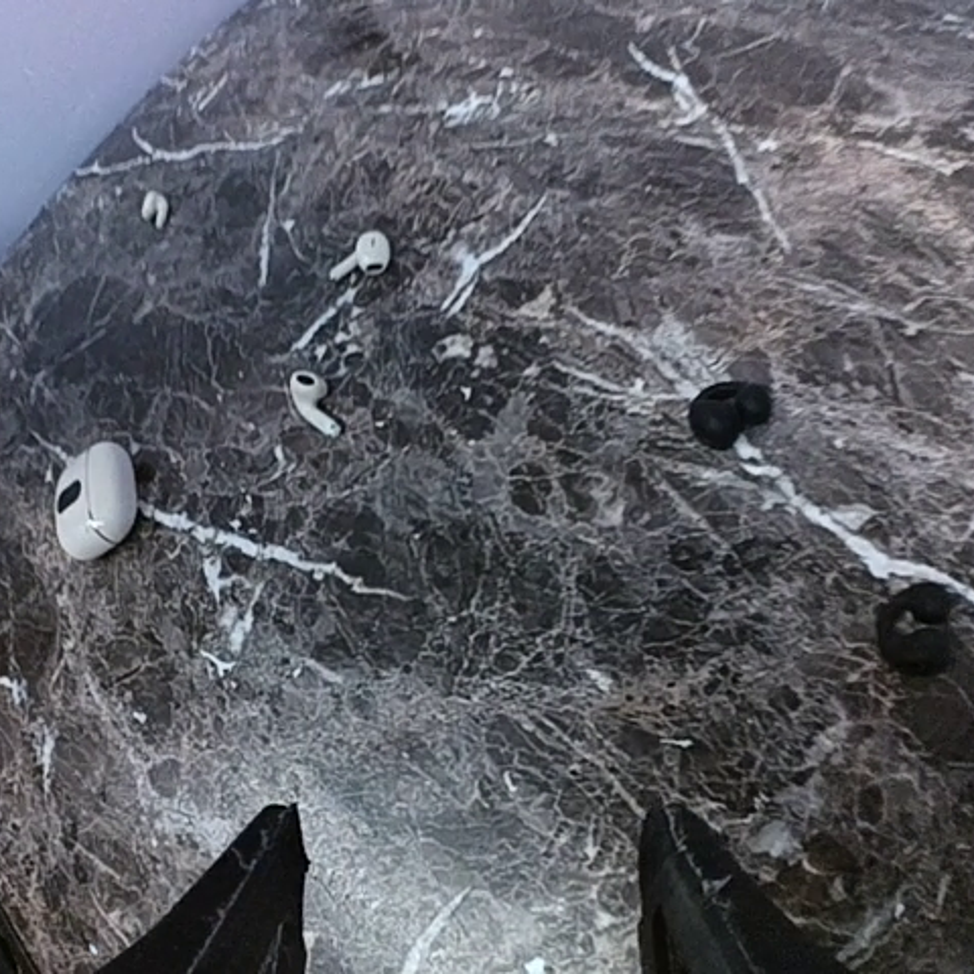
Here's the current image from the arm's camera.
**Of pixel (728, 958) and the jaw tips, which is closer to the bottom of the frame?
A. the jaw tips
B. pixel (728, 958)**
B. pixel (728, 958)

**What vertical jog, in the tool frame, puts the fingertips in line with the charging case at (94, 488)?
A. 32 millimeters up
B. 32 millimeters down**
B. 32 millimeters down

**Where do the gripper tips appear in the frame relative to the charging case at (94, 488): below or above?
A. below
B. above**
A. below

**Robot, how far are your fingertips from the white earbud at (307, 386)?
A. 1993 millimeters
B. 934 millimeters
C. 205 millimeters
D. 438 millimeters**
C. 205 millimeters

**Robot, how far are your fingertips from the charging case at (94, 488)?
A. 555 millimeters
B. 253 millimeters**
B. 253 millimeters

